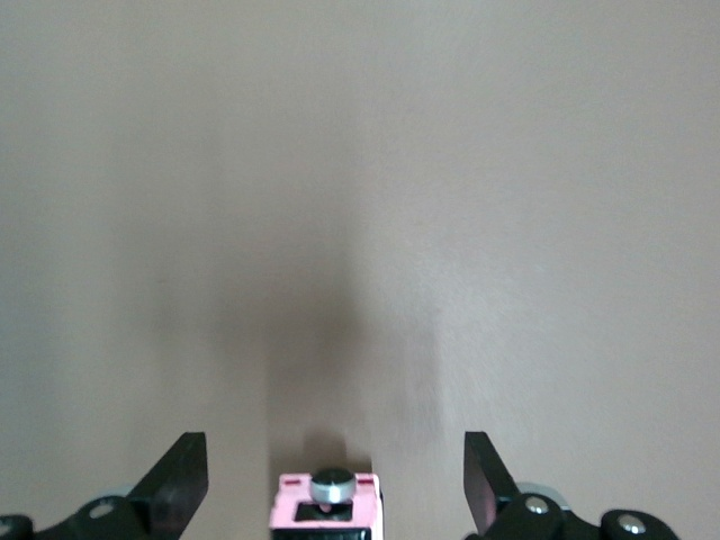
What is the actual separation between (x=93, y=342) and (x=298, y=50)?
17.5 centimetres

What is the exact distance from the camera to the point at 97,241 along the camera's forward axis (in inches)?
8.35

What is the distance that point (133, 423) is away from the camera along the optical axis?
210mm

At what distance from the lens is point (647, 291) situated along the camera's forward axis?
20.8cm

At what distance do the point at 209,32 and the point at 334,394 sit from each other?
18.8cm

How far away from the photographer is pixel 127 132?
0.213 meters

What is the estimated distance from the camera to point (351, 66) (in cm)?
21.2

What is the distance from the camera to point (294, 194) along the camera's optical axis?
211 millimetres

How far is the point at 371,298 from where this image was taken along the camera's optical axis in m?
0.210

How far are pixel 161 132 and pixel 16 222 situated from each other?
0.084m

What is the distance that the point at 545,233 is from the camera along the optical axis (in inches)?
8.25

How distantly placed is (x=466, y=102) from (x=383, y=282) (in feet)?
0.316

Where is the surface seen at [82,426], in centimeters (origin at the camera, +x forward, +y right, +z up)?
(21.0, -13.7, -7.4)

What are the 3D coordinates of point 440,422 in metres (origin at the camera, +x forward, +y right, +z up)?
(0.209, 0.037, -0.071)

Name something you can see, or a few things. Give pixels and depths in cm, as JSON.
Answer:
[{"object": "small round silver knob", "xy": [333, 487], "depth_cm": 18.6}]
